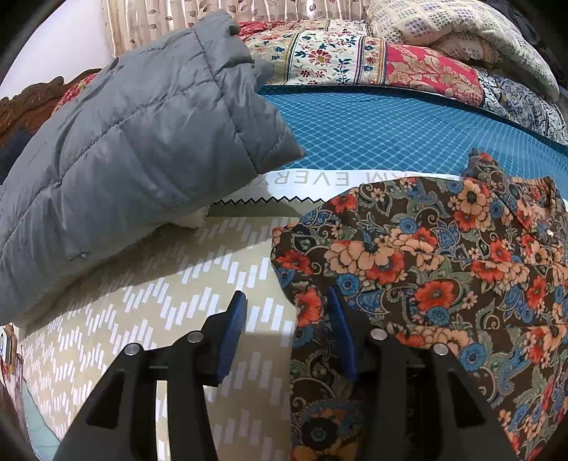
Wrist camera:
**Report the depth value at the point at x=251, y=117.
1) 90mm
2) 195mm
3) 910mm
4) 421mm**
1) 90mm

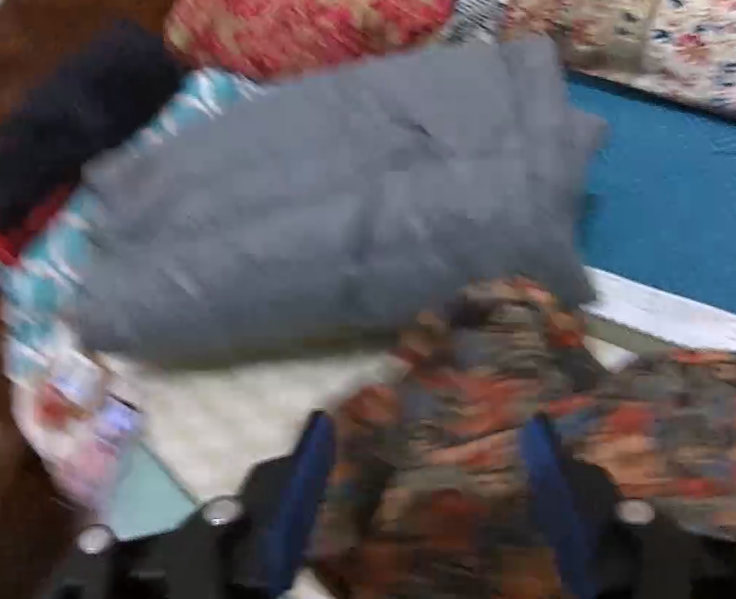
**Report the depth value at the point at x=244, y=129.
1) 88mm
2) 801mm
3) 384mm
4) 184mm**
3) 384mm

